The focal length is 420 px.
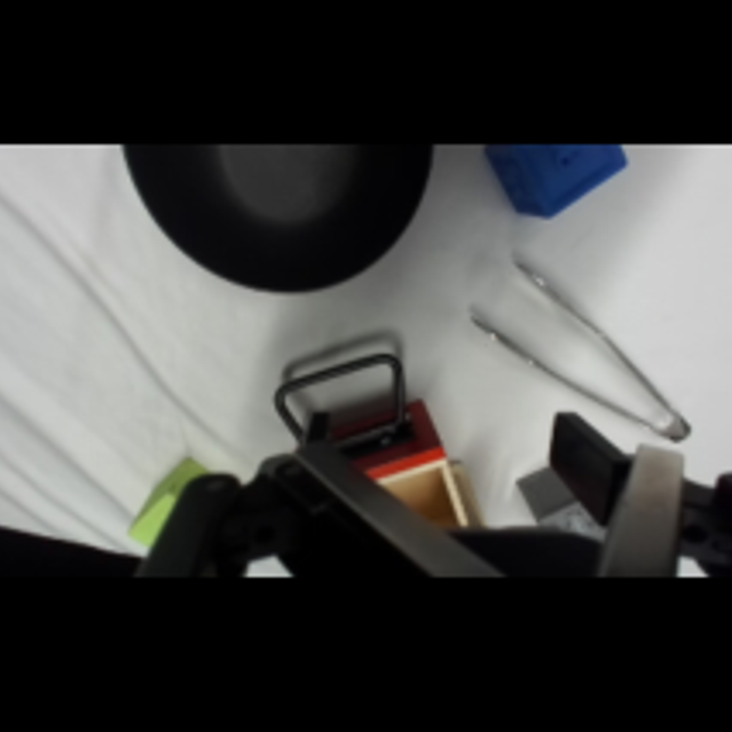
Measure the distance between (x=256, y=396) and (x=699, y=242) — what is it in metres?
0.383

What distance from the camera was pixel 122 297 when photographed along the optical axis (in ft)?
1.045

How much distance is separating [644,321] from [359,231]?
260 millimetres

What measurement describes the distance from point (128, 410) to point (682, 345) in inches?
19.10

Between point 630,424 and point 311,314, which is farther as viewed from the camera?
point 630,424

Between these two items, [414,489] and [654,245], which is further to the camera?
[414,489]

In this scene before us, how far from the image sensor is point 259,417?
0.366 meters

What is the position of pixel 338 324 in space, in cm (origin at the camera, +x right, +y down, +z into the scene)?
(-2.3, -3.4, 34.0)

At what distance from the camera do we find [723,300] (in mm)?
357

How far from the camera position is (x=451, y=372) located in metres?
0.364

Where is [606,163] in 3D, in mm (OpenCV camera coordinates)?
(148, -125, 258)

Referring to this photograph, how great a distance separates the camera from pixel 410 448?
305 mm

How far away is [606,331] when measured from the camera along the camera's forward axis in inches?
14.15

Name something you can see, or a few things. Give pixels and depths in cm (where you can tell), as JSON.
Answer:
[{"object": "handle", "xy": [341, 393], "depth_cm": 36.4}, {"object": "black bowl", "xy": [283, 207], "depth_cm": 29.8}, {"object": "drawer", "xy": [410, 475]}]

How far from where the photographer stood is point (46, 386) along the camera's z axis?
1.119ft

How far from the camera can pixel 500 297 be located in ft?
1.120

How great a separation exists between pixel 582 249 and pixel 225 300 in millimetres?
285

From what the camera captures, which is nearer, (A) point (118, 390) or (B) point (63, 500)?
(A) point (118, 390)
